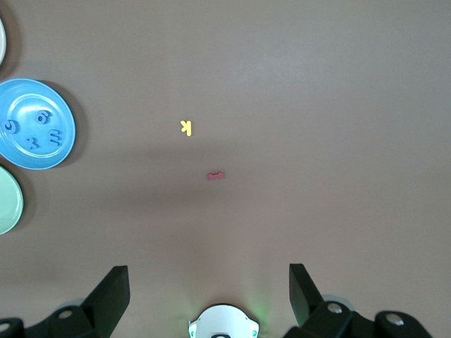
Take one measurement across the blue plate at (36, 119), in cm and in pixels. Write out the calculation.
Actual size ≈ 19.3 cm
Edges: (37, 81), (37, 169)
Size in the image = 169 - 81 = 88 px
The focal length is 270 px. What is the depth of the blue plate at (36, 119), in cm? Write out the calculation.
Depth = focal length · actual size / size in the image = 270 · 19.3 / 88 = 59.2 cm
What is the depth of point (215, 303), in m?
0.726
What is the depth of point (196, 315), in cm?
73.7
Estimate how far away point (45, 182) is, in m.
0.651
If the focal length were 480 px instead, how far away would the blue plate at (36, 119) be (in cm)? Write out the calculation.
Depth = focal length · actual size / size in the image = 480 · 19.3 / 88 = 105.3 cm
